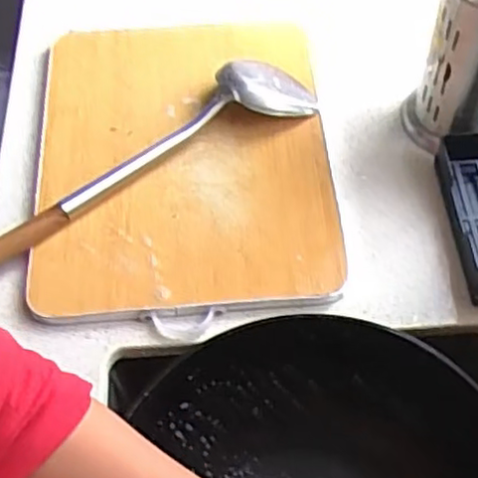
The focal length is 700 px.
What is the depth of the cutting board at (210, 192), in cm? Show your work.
Opposite edges: (33, 189), (335, 189)
Physical span ≈ 30.8 cm
Apparent span = 335 - 33 = 302 px
Distance = focal length * physical span / apparent span = 700 * 30.8 / 302 = 71.4 cm
